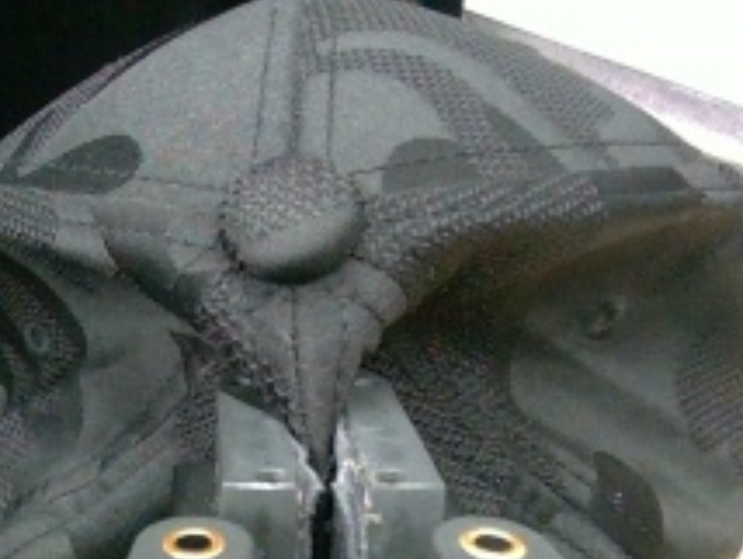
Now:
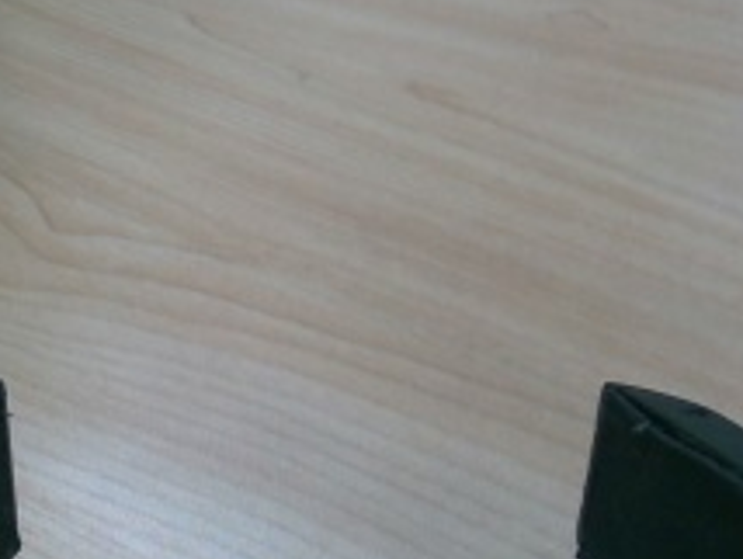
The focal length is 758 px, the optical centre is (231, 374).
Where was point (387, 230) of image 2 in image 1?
out of view
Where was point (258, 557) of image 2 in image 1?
out of view
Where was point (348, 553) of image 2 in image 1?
out of view
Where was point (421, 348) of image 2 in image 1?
out of view
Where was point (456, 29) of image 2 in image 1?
out of view
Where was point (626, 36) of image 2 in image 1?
out of view
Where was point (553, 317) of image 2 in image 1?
out of view
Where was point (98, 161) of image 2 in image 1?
out of view
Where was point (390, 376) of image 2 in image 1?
out of view
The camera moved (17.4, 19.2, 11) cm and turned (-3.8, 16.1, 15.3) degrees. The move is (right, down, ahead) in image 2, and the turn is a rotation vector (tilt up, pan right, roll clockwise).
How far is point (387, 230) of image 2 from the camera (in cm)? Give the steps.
In image 1: out of view, so can't triangulate
Estimated depth: about 23.2 cm
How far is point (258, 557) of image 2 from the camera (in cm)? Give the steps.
In image 1: out of view, so can't triangulate
Estimated depth: about 18.7 cm
